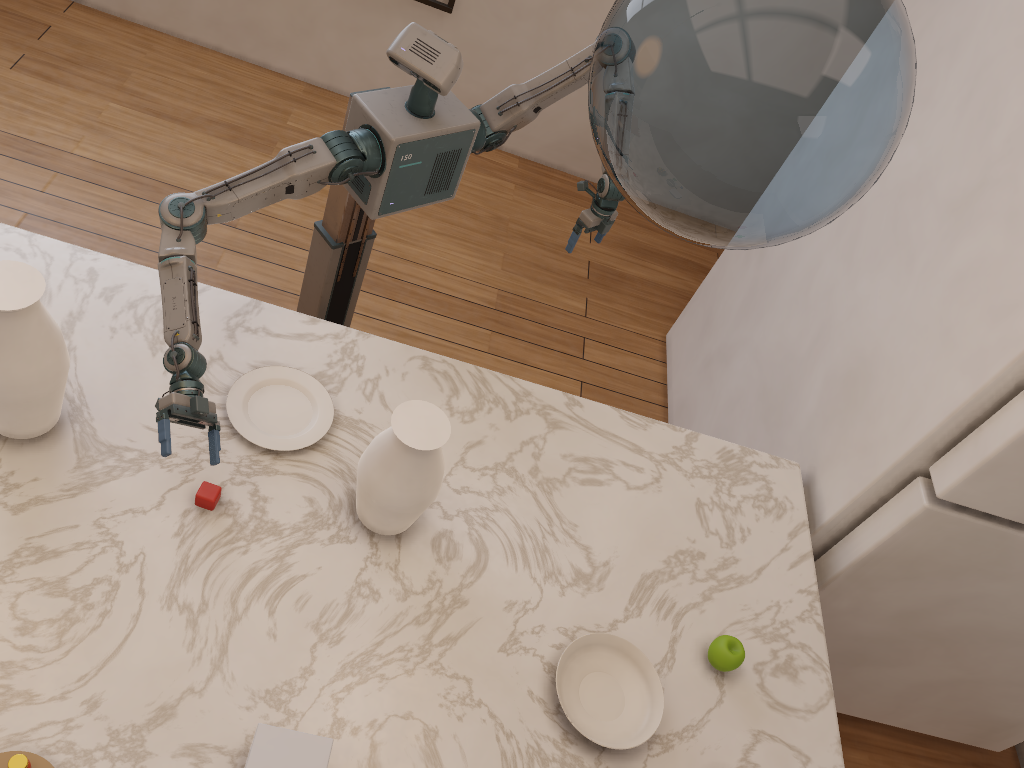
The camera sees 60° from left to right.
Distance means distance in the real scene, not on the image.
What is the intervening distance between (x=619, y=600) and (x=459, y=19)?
3236 mm

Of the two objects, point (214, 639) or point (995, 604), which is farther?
point (995, 604)

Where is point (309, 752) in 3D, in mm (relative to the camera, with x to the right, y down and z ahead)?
(-365, 664, 1599)

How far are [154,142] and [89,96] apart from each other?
15.57 inches

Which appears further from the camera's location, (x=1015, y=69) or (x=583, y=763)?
(x=1015, y=69)

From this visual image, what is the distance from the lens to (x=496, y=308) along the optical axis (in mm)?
4100

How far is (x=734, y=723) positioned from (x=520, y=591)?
1.917 ft

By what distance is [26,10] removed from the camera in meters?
4.335

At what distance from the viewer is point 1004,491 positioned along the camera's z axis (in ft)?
7.134

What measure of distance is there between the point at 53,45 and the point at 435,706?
3.874m

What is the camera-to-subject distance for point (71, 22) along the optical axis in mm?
4389

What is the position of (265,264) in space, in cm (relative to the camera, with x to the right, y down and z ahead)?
(-105.7, -51.3, 380.6)

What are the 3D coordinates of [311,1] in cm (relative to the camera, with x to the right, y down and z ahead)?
(-98.8, -188.6, 437.4)

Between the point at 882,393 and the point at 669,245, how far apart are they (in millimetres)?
2517

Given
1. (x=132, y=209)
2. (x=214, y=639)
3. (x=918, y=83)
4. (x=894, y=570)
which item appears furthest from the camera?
(x=132, y=209)

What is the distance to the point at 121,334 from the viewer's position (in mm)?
2194

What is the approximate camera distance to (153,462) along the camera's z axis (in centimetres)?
200.9

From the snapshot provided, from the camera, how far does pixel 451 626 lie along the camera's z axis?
1995 mm

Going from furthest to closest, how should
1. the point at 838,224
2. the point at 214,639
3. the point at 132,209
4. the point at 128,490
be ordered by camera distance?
the point at 132,209 → the point at 838,224 → the point at 128,490 → the point at 214,639

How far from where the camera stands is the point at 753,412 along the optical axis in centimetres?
320.0

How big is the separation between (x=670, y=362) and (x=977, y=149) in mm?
1956

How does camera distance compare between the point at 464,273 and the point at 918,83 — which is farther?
the point at 464,273

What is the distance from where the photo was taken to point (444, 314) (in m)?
3.967
